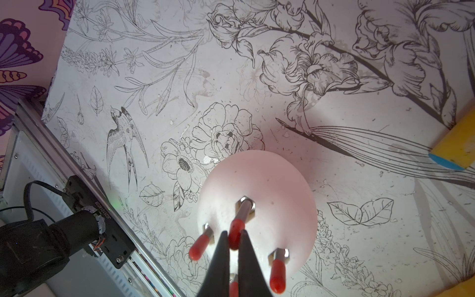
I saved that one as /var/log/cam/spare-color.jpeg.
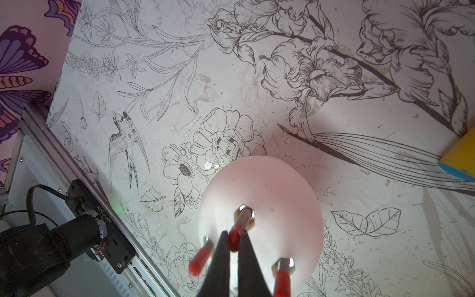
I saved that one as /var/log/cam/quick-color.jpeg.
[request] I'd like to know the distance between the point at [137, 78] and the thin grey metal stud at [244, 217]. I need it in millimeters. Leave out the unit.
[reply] 270
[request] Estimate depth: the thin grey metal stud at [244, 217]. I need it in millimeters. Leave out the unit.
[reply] 112
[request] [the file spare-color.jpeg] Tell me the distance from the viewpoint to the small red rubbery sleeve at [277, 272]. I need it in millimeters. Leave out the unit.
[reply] 105
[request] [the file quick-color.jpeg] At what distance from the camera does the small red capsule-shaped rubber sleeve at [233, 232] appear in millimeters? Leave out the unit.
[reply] 94
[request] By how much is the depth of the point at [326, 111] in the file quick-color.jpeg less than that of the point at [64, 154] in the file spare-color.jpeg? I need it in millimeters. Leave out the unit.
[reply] 168
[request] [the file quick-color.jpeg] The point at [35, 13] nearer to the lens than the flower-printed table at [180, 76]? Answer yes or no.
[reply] no
